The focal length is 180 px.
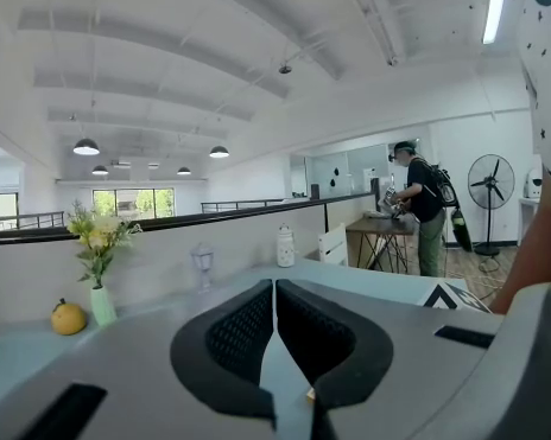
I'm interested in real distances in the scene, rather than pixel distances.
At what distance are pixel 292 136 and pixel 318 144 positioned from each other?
2.473 feet

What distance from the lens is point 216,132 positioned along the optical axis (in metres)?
5.151

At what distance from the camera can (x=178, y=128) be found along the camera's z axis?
437.3 cm

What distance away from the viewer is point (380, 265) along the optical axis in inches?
93.24

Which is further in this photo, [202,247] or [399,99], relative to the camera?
[399,99]

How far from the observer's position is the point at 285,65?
1929 millimetres

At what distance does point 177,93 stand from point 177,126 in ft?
4.318

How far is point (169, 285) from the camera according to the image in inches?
22.48

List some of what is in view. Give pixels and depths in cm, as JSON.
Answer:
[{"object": "person", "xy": [419, 204], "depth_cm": 132.1}]

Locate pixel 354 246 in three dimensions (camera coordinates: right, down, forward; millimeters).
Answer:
(728, 254, 1604)

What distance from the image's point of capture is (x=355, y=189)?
4.920m

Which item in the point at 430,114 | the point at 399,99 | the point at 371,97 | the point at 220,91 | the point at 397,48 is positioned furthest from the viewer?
the point at 220,91

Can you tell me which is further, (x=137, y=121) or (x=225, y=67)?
(x=137, y=121)

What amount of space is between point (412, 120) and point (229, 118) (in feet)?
14.412

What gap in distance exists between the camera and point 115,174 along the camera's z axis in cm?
427.1

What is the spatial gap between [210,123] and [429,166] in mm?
5360

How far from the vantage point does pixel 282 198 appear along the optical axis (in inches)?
187.75

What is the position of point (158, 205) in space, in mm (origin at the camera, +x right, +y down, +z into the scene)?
(-3396, -331, 4645)
